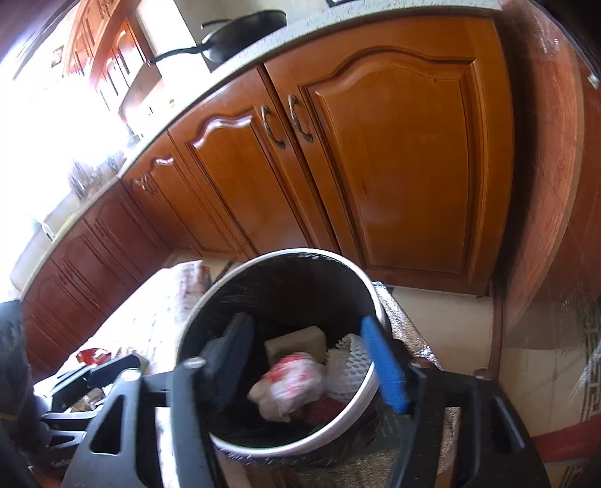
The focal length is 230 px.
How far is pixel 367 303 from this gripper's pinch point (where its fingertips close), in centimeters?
8.5

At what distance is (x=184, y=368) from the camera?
71 millimetres

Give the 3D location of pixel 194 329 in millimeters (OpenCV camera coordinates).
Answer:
(-120, 78, 223)

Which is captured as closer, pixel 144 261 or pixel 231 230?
pixel 231 230

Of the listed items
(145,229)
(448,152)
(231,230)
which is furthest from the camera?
(145,229)

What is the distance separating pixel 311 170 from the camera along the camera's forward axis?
0.523m

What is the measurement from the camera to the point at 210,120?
0.511 metres

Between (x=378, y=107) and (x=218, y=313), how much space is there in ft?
1.393

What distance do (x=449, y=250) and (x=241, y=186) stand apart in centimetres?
62.0

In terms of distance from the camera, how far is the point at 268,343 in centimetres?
28.6

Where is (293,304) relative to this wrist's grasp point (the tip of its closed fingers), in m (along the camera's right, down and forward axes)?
(-0.015, 0.022, 0.157)

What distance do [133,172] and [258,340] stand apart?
1.230 metres

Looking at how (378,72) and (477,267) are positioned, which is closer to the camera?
(378,72)

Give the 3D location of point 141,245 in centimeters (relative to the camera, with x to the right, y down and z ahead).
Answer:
(-110.6, -7.8, 128.6)

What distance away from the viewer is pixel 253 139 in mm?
514

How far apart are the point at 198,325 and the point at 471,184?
0.529m

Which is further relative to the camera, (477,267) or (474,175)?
(477,267)

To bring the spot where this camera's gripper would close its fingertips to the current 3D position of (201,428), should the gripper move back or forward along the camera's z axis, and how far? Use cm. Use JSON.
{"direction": "back", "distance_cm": 8.2}

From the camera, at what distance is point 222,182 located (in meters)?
0.692

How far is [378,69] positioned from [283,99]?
20.9 centimetres

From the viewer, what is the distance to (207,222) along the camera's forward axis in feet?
3.071

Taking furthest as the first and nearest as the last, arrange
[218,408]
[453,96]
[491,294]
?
1. [491,294]
2. [453,96]
3. [218,408]

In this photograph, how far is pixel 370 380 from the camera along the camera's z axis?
0.124m

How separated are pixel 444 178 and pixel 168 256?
1667mm

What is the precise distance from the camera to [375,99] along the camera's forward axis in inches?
13.16

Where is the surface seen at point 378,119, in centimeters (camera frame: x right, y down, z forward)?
(13.8, -26.0, 36.4)

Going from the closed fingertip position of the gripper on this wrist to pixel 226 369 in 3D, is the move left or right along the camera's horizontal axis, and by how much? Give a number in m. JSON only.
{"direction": "left", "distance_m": 0.032}
